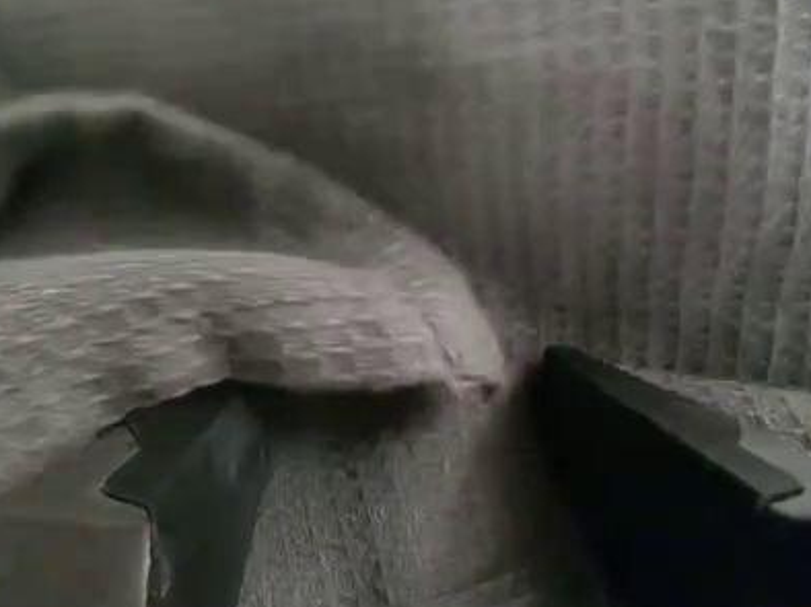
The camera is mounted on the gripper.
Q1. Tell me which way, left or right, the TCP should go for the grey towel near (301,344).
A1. left

